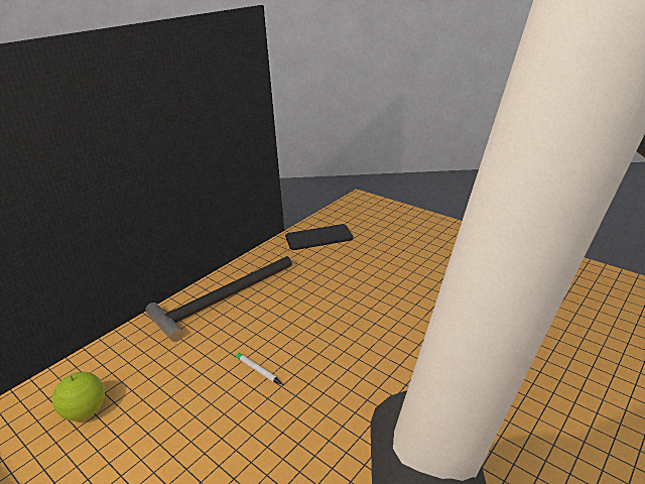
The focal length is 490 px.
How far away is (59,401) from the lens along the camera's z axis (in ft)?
2.413

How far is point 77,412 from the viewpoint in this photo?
0.739 m

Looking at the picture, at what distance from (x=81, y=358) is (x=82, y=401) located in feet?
0.564

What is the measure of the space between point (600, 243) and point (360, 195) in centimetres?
178.7

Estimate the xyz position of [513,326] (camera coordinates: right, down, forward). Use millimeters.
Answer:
(129, 57, 335)

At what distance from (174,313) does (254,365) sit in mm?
214

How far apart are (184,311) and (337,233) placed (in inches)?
16.90

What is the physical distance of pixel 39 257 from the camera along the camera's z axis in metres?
1.137

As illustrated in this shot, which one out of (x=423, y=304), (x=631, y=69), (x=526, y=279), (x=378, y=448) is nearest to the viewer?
(x=631, y=69)

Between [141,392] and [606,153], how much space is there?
2.520ft

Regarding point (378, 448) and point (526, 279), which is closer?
point (526, 279)

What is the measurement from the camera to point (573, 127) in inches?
10.50

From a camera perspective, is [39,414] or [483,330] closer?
[483,330]

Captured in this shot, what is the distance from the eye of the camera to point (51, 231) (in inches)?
44.89

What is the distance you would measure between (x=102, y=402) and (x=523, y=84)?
0.754 meters

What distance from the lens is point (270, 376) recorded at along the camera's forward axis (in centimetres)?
82.1

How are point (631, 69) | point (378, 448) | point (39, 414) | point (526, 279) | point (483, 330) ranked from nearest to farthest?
point (631, 69), point (526, 279), point (483, 330), point (378, 448), point (39, 414)

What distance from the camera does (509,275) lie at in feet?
1.046

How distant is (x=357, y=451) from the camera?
704 millimetres

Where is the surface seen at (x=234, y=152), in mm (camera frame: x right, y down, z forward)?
(-266, -269, 1493)

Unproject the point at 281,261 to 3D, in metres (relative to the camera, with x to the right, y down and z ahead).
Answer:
(-0.090, 0.043, 1.093)

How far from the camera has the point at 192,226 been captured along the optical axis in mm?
1456
